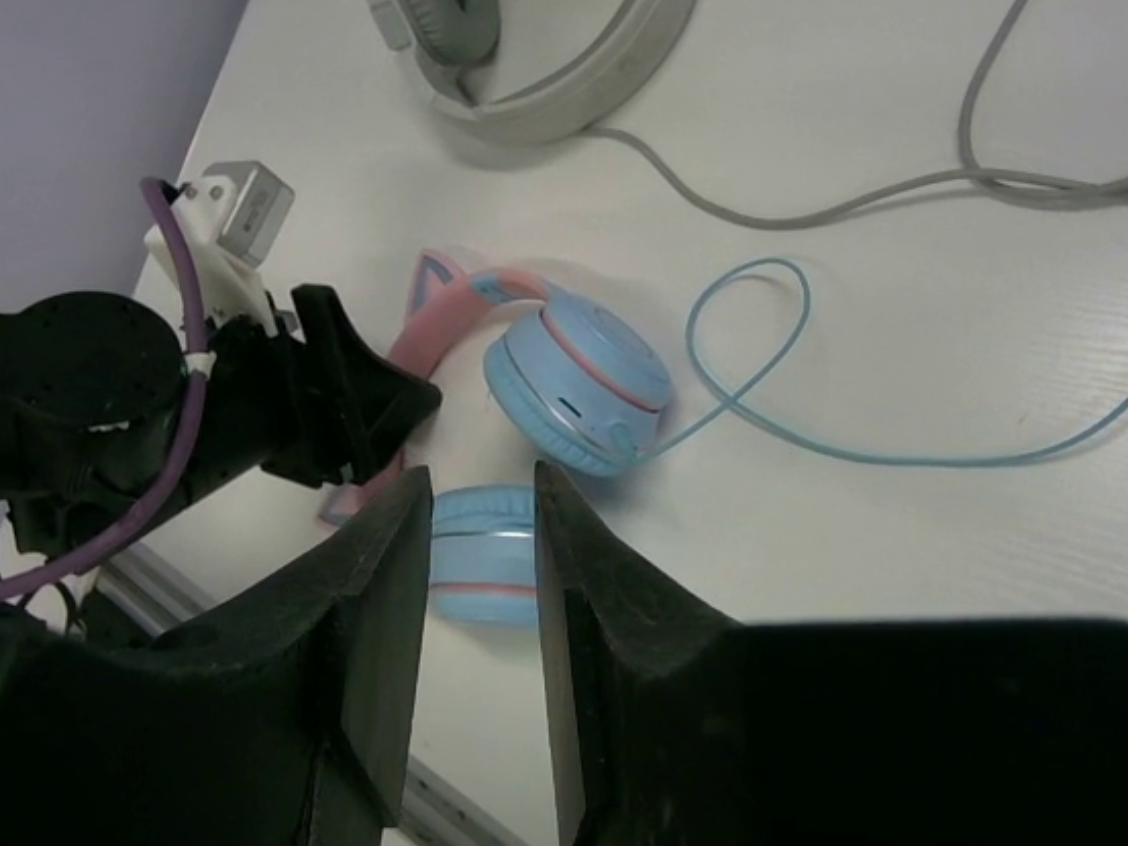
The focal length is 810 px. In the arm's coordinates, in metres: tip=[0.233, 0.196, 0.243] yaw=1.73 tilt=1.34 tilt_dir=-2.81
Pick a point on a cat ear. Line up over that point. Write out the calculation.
Cat ear: at (435, 270)
Going straight down, the gripper lands at: (832, 606)
Offset right in the picture ≈ -0.188 m
Offset up in the picture ≈ 0.208 m
Picture right, in the arm's axes = (cos(yaw), sin(yaw)) = (cos(1.73), sin(1.73)) = (-0.159, 0.987)
Picture up, in the arm's axes = (-sin(yaw), cos(yaw)) = (-0.987, -0.159)
Move = offset right · picture right + offset up · picture up = -0.188 · (-0.159, 0.987) + 0.208 · (-0.987, -0.159) = (-0.175, -0.219) m
Target = tip + move = (0.233, 0.196) + (-0.175, -0.219) = (0.058, -0.023) m
Distance to move = √((-0.175)² + (-0.219)²) = 0.280 m
Already lined up (within 0.02 m)? 0.280 ≥ 0.02, so no
